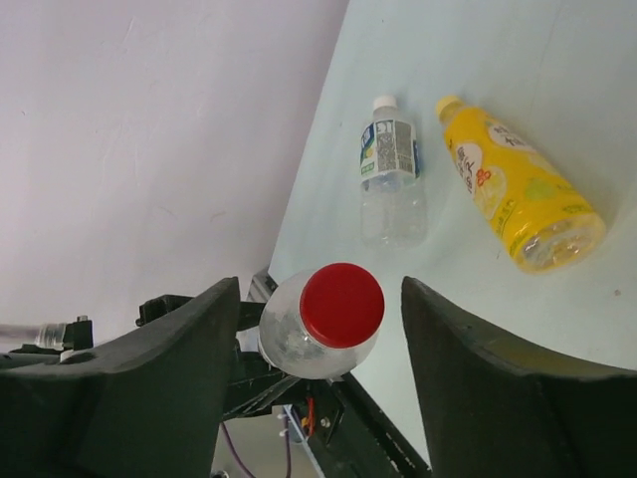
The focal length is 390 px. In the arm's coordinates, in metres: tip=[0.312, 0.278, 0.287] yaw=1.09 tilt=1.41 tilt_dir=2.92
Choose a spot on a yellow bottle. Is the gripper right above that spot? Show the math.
Yellow bottle: pixel (547, 226)
Spot straight below the gripper: (333, 287)
Error right in the image ≈ -0.003 m
Error up in the image ≈ 0.072 m
Image right, in the arm's axes = (cos(yaw), sin(yaw)) = (cos(1.09), sin(1.09)) = (0.462, 0.887)
Image up, in the arm's axes = (-sin(yaw), cos(yaw)) = (-0.887, 0.462)
Move = error right × image right + error up × image up = -0.003 × (0.462, 0.887) + 0.072 × (-0.887, 0.462) = (-0.065, 0.031) m
Goal = tip + move = (0.312, 0.278) + (-0.065, 0.031) = (0.247, 0.309) m
Distance to move = √((-0.065)² + 0.031²) = 0.072 m
Lined up (within 0.02 m)? 0.072 ≥ 0.02, so no
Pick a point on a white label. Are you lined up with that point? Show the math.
White label: pixel (468, 151)
Spot straight below the gripper: (333, 287)
Error right in the image ≈ -0.058 m (measured in the arm's xy plane; from this camera angle, the point appears right of the landing spot)
Error up in the image ≈ 0.168 m
Image right, in the arm's axes = (cos(yaw), sin(yaw)) = (cos(1.09), sin(1.09)) = (0.462, 0.887)
Image up, in the arm's axes = (-sin(yaw), cos(yaw)) = (-0.887, 0.462)
Move = error right × image right + error up × image up = -0.058 × (0.462, 0.887) + 0.168 × (-0.887, 0.462) = (-0.176, 0.026) m
Goal = tip + move = (0.312, 0.278) + (-0.176, 0.026) = (0.136, 0.304) m
Distance to move = √((-0.176)² + 0.026²) = 0.178 m
Lined up (within 0.02 m)? 0.178 ≥ 0.02, so no
